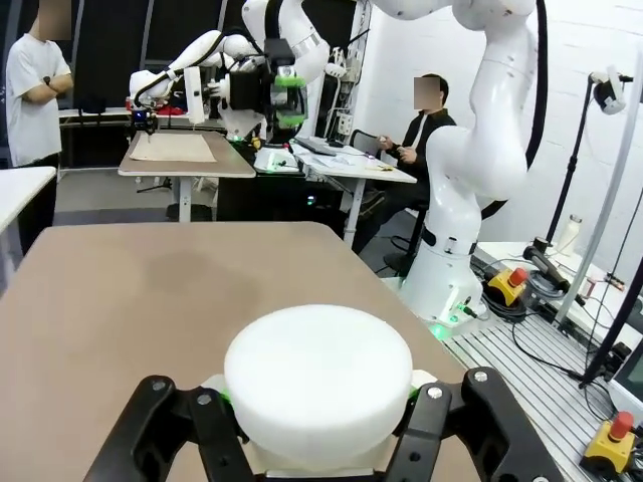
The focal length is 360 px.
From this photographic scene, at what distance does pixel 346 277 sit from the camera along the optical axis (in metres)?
0.584

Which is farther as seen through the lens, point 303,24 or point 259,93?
point 303,24

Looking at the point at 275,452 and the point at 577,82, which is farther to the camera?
the point at 577,82

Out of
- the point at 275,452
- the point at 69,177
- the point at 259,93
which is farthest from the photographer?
the point at 69,177

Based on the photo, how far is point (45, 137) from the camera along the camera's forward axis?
4.923ft

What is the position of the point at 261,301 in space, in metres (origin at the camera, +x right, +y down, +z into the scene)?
(-0.080, 0.075, 0.488)

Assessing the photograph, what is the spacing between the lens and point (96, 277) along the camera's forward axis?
46.1 cm

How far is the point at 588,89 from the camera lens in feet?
3.385

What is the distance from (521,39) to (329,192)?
2268 millimetres

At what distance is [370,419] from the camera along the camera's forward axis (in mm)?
85

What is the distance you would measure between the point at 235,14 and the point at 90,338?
4.183 meters

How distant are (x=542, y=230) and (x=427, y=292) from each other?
210.1 centimetres

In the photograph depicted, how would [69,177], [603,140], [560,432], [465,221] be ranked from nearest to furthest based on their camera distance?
1. [560,432]
2. [465,221]
3. [603,140]
4. [69,177]

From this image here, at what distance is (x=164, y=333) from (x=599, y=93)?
134.4cm

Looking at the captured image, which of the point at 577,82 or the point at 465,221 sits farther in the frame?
the point at 577,82

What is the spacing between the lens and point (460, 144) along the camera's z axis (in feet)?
2.009

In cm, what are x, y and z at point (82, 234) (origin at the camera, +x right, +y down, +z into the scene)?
(-43.6, -2.3, 56.8)

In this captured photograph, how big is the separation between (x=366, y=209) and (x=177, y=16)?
119.83 inches

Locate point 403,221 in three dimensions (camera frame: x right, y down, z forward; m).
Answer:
(0.812, -0.252, 3.505)

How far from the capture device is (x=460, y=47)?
2.801m

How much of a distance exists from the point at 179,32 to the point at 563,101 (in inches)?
146.14

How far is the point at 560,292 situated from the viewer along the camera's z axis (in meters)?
0.832

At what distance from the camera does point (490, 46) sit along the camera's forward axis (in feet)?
1.820
